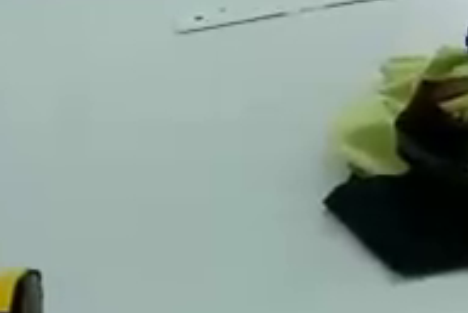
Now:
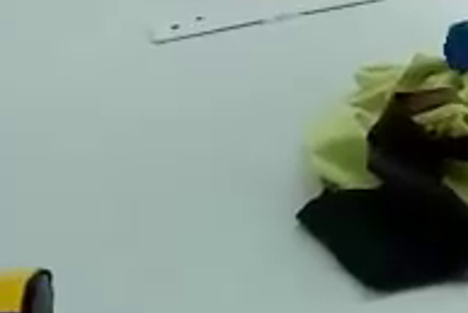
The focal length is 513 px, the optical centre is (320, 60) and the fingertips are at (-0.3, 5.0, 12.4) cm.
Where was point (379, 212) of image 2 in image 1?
[406, 198]
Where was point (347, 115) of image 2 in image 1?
[375, 103]
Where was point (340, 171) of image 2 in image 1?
[368, 157]
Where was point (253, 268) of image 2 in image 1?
[275, 256]
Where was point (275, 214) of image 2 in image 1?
[300, 201]
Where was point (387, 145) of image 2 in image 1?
[415, 132]
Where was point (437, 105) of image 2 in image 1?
[464, 93]
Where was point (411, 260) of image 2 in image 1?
[437, 245]
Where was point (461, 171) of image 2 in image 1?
out of view
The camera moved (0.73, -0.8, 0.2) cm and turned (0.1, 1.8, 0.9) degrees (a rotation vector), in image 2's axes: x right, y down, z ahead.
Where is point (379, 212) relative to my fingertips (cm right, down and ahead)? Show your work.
In image 1: (406, 198)
Lens distortion: small
With the camera's turn undone = (406, 198) rotated by (-0.1, -1.8, -0.9) degrees = (392, 197)
Parallax in y = 197 − 212 = -15 px
Pixels from centre = 197 − 60 = 137 px
Depth = (focal length × move down − pixels from centre × move ahead) / parallax = (513 × (-0.8) − 137 × 0.2) / (-15) = (-410.4 − 27.4) / (-15) = -437.8 / (-15) = 29.2 cm
Right of the camera ≈ 3.4 cm
Down from the camera ≈ 9.0 cm
Offset = (right, down, depth) − fingertips = (3.4, 9.0, 29.2) − (-0.3, 5.0, 12.4) = (3.7, 4.0, 16.8) cm
Is that point where the fingertips would close? no
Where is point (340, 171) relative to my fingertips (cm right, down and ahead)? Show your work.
In image 1: (368, 157)
Lens distortion: small
With the camera's turn undone = (368, 157) rotated by (-0.1, -1.8, -0.9) degrees = (353, 157)
Parallax in y = 157 − 171 = -14 px
Pixels from centre = 157 − 60 = 97 px
Depth = (focal length × move down − pixels from centre × move ahead) / parallax = (513 × (-0.8) − 97 × 0.2) / (-14) = (-410.4 − 19.4) / (-14) = -429.8 / (-14) = 30.7 cm
Right of the camera = (x − centre x) × depth / focal length = (340 − 320) × 30.7 / 513 = 1.2 cm
Down from the camera = (y − centre y) × depth / focal length = (171 − 60) × 30.7 / 513 = 6.6 cm
Offset = (right, down, depth) − fingertips = (1.2, 6.6, 30.7) − (-0.3, 5.0, 12.4) = (1.5, 1.6, 18.3) cm
Is that point where the fingertips would close? no
